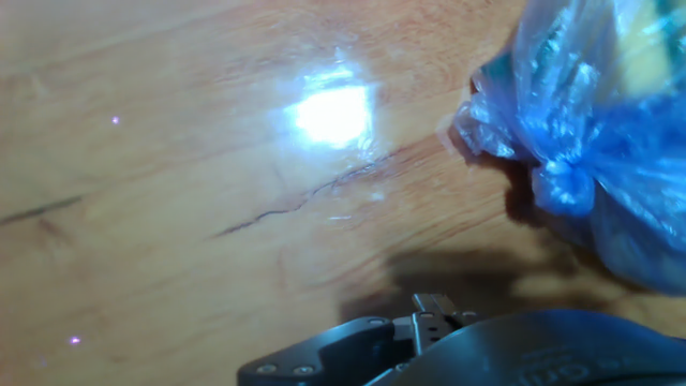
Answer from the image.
Q: If I'm looking through this camera, how far away is the spot at <451, 202> (inches)?
A: 14.7
Q: What's the z-distance of the spot at <513, 273> from the camera (inches)?
A: 14.8
Q: Estimate how far the spot at <602, 294> lies from the spot at <406, 237> in the physical scene. Answer in inches.
A: 6.2
Q: Estimate how far from the lens the spot at <452, 44> is. Answer in inches.
A: 14.5
Q: What is the distance between the spot at <451, 202> and the spot at <513, 273>, measured point to point (inches)?
A: 2.9
Q: Work out how far the spot at <630, 299> is from the spot at <452, 44>. Answer in inches.
A: 9.4
